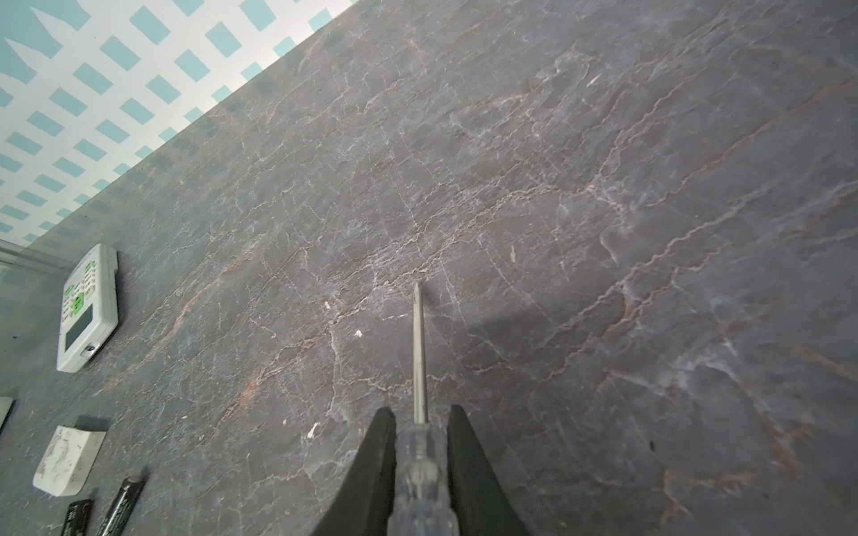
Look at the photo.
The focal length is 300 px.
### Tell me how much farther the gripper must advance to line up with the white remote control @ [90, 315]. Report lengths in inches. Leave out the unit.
6.3

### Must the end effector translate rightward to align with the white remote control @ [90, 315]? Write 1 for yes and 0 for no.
0

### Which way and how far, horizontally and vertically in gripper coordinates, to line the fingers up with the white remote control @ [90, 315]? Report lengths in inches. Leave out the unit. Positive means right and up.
(-11.7, -3.1)

